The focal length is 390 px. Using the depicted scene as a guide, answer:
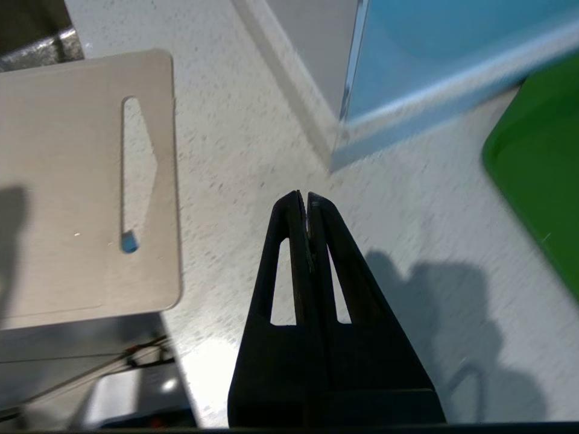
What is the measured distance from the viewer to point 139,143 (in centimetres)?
33.6

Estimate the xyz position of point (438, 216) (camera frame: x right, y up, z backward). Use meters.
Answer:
(0.120, 0.001, -0.321)

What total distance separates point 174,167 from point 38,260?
0.13 meters

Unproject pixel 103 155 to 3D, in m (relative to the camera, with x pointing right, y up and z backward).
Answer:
(-0.157, 0.052, -0.321)

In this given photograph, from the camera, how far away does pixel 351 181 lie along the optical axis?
1.098ft

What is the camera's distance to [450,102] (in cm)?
32.4

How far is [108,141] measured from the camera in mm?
327

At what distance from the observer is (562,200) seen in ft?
1.05

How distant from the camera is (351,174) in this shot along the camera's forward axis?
0.34 meters

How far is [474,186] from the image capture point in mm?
331

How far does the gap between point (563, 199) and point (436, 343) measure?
15.9 centimetres

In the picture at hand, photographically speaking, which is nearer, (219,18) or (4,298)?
(4,298)

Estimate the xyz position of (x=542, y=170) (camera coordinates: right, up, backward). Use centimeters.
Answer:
(20.9, 3.8, -33.2)

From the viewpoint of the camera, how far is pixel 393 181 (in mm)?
334

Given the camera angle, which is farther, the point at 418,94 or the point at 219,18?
the point at 219,18

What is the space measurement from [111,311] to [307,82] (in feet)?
0.75

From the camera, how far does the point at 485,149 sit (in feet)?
1.10

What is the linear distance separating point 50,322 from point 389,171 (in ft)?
0.95

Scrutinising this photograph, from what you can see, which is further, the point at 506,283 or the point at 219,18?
the point at 219,18

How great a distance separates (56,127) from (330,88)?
0.24m

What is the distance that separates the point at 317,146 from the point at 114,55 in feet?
0.71
